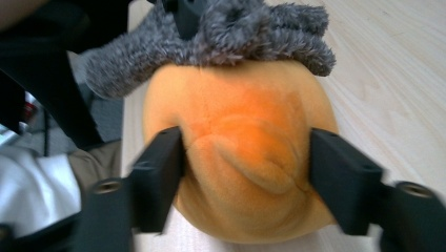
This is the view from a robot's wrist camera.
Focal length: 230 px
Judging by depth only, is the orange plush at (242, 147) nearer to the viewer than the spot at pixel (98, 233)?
no
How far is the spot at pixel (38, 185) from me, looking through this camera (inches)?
Relative to the camera, the spot at pixel (38, 185) sits at a depth of 10 inches.
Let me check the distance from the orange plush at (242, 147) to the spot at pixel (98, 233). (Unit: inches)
As the crow flies, the orange plush at (242, 147) to the spot at pixel (98, 233) is 2 inches.
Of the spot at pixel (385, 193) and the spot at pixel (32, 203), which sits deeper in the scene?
Given the spot at pixel (385, 193) and the spot at pixel (32, 203), the farther one from the lens is the spot at pixel (32, 203).
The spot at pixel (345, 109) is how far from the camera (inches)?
The scene depth at the spot at pixel (345, 109) is 8 inches.
